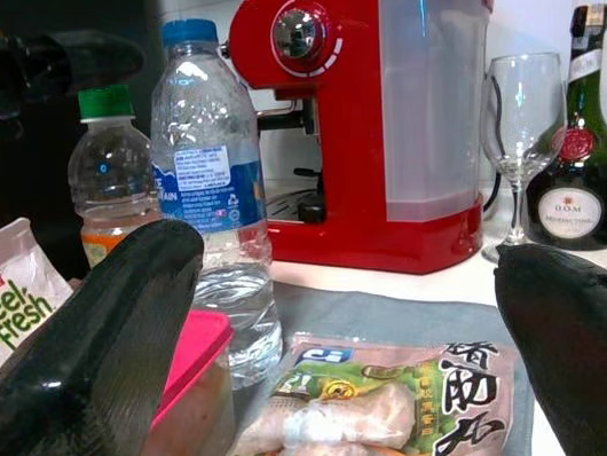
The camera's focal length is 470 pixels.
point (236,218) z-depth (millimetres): 251
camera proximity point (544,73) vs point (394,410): point (394,410)
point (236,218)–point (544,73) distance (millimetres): 340
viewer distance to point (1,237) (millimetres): 217
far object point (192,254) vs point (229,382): point (229,382)
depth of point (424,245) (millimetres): 430
